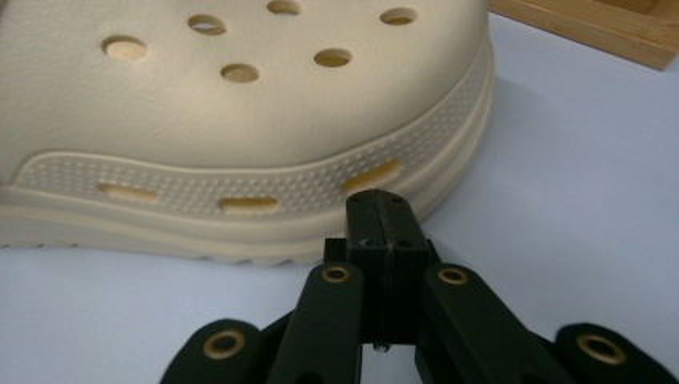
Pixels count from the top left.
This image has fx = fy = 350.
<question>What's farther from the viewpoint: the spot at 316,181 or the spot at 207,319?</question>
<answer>spot at 207,319</answer>
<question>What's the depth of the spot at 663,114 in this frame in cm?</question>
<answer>14.2</answer>
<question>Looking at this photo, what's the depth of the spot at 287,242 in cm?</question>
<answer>9.8</answer>
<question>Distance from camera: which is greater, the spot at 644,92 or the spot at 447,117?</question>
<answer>spot at 644,92</answer>
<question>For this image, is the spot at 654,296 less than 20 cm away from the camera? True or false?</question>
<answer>true</answer>
